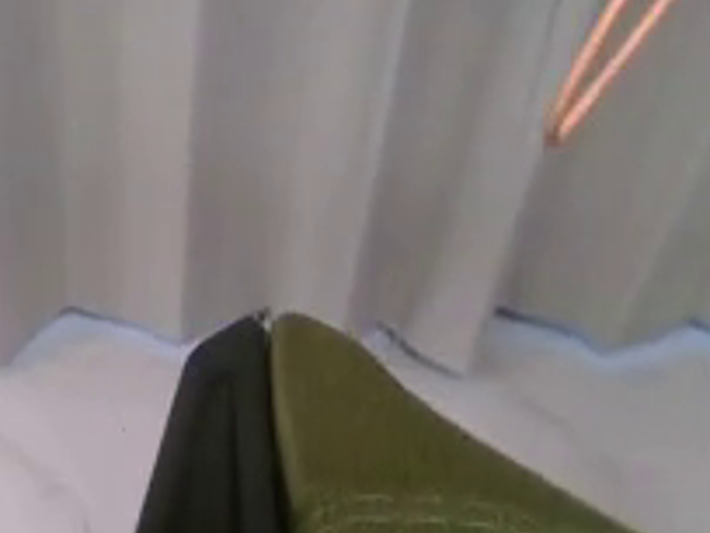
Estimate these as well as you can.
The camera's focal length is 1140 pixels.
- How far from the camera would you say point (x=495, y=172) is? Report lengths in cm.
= 129
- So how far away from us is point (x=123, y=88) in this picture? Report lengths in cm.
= 119
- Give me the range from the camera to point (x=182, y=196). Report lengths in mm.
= 1250
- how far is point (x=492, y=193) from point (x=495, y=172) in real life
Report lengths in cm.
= 3
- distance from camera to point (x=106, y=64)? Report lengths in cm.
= 117
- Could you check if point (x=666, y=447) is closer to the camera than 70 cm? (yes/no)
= No.
